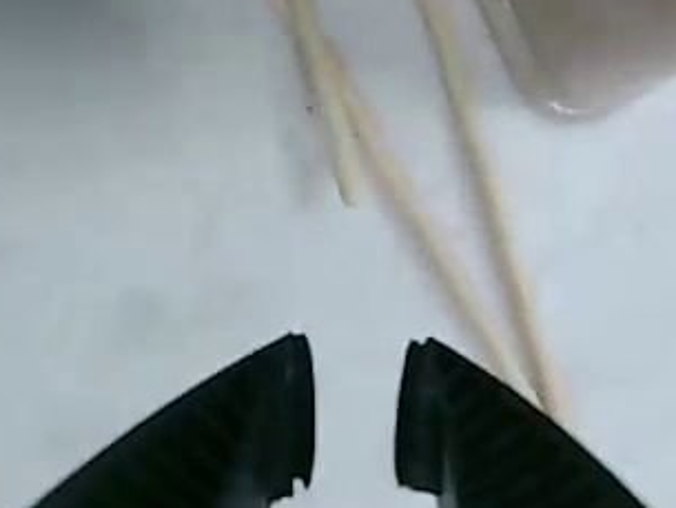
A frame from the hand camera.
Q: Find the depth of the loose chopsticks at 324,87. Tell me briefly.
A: Roughly 250 millimetres from the viewpoint.
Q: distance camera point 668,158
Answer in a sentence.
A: It's roughly 271 millimetres from the lens.
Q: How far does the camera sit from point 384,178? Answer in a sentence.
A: Point 384,178 sits about 251 millimetres away.
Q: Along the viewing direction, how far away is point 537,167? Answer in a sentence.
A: It's 262 millimetres away.
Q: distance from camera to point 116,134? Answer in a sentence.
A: The camera is 236 millimetres from point 116,134.
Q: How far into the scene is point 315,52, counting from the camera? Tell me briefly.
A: 250 millimetres or so.
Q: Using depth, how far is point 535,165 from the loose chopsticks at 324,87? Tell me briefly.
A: Looks like 59 millimetres.
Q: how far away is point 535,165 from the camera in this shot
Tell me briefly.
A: Approximately 262 millimetres.
